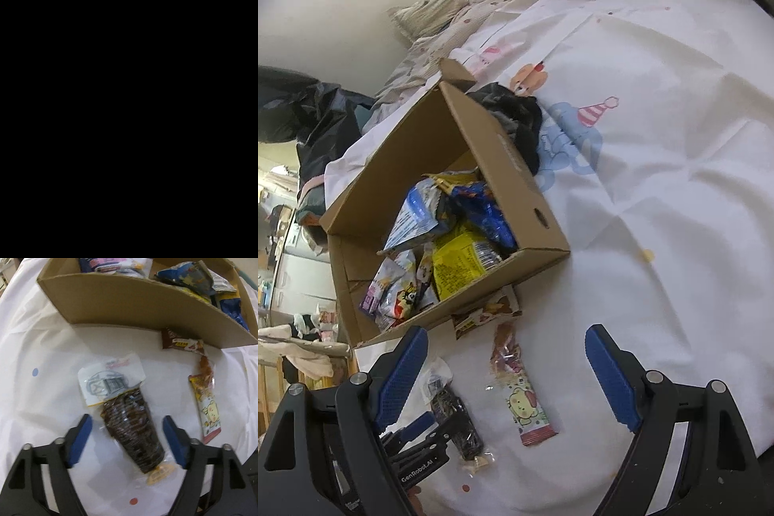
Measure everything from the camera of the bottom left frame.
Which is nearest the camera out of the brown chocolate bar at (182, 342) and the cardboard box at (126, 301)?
Pretty sure it's the cardboard box.
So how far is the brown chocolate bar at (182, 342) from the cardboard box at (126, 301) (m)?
About 0.093 metres apart.
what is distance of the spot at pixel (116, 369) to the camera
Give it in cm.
It's roughly 13.4 centimetres from the lens.
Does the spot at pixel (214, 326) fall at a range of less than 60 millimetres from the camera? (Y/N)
N
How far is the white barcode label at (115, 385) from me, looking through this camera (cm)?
It's roughly 12.9 centimetres from the lens.
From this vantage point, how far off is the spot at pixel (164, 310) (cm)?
It's roughly 9.9 centimetres from the lens.
